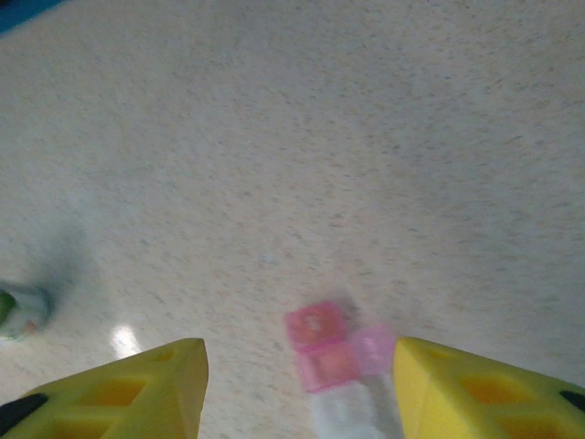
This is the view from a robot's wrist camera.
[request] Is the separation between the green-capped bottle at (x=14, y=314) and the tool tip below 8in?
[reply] Nope
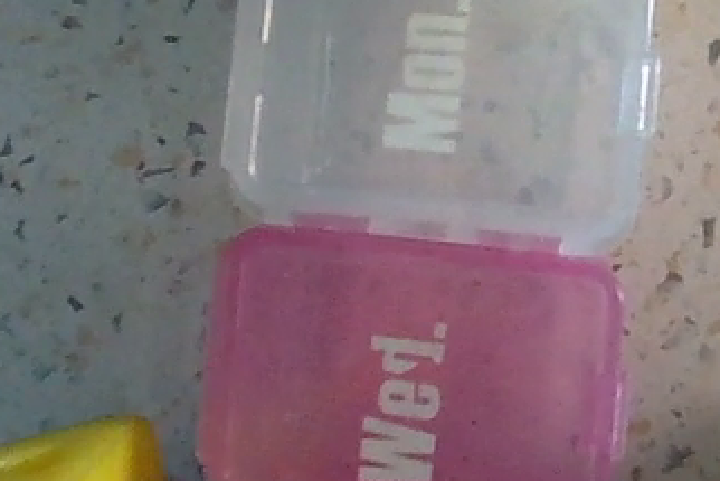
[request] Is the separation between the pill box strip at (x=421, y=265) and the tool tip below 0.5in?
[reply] Nope
